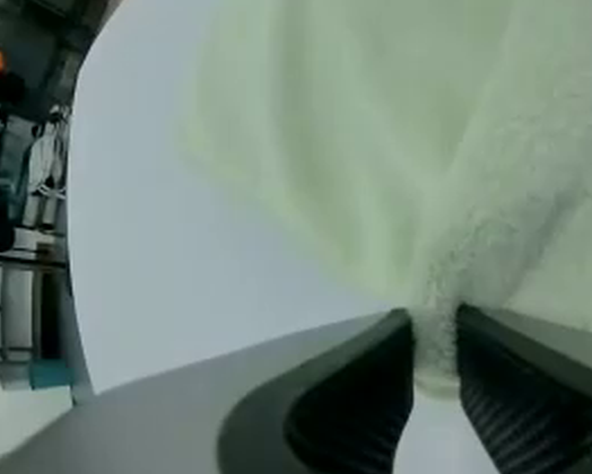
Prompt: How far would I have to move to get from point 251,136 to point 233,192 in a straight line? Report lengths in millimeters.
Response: 35 mm

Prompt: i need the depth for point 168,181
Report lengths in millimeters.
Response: 263 mm

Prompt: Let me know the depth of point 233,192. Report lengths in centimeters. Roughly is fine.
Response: 21 cm

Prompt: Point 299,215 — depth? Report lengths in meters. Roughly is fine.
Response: 0.18 m

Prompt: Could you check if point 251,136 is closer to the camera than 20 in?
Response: Yes

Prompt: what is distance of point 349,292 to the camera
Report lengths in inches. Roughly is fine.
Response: 6 in

